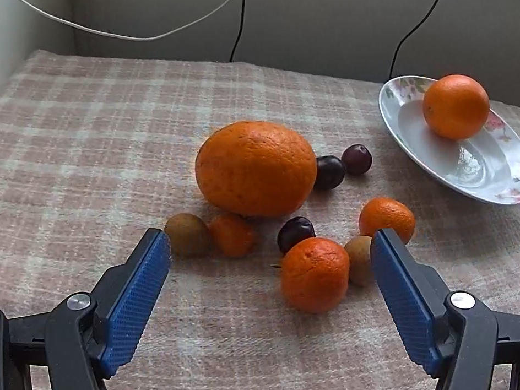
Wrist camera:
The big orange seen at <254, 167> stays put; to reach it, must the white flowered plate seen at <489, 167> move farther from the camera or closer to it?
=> closer
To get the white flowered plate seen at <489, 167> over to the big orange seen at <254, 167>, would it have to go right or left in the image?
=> left
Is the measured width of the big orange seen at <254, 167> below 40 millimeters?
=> no
